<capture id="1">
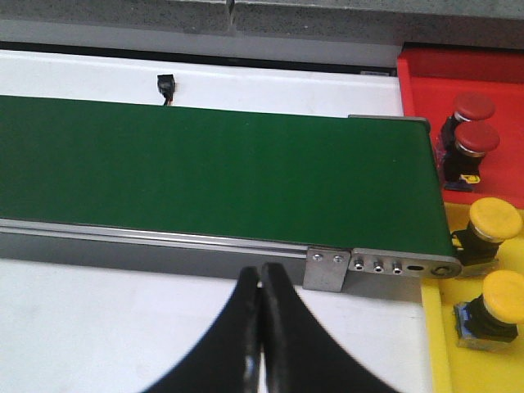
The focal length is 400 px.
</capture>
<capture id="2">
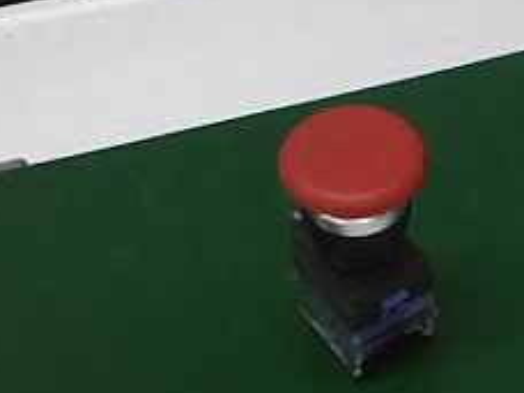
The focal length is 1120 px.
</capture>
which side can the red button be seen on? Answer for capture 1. right
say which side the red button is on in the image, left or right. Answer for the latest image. right
